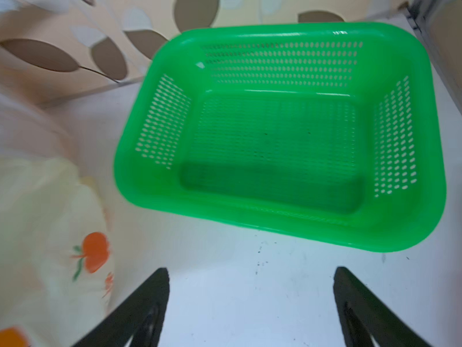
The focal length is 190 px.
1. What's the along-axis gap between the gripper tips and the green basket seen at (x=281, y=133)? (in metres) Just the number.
0.263
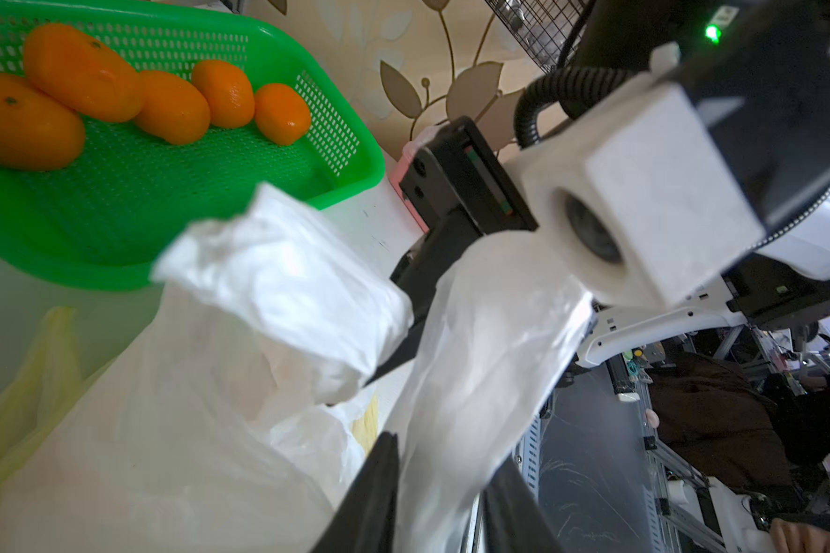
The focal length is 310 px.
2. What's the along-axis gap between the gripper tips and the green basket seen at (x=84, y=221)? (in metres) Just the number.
0.223
